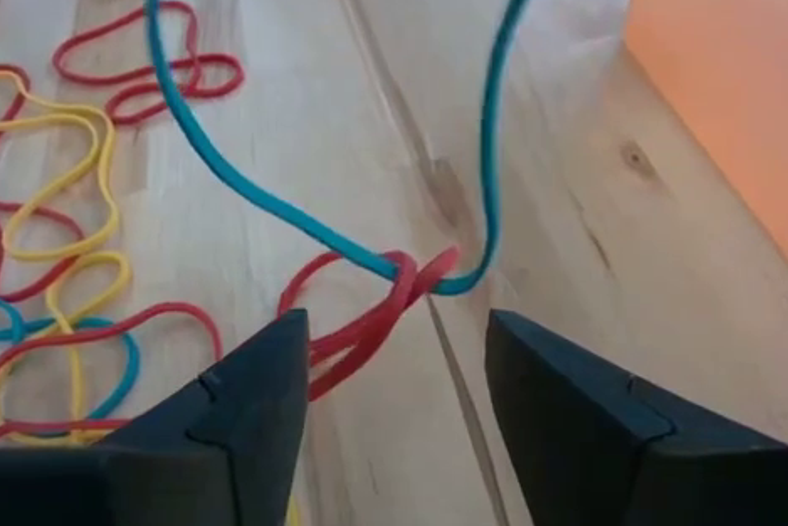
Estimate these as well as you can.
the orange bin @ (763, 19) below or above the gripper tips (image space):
above
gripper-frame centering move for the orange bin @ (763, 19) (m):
0.100 right, 0.061 up
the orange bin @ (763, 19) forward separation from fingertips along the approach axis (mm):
63
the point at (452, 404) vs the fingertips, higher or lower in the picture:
lower
